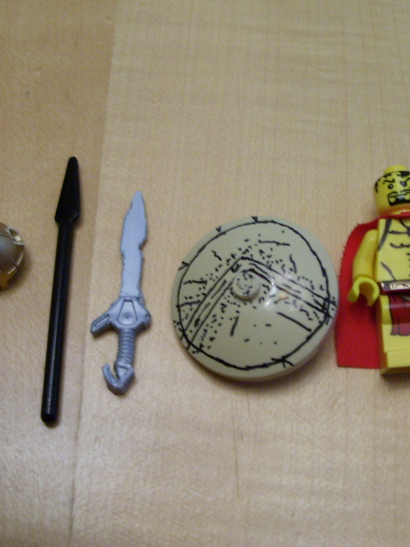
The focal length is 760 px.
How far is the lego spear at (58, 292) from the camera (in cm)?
15.6
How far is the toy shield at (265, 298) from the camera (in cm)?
14.5
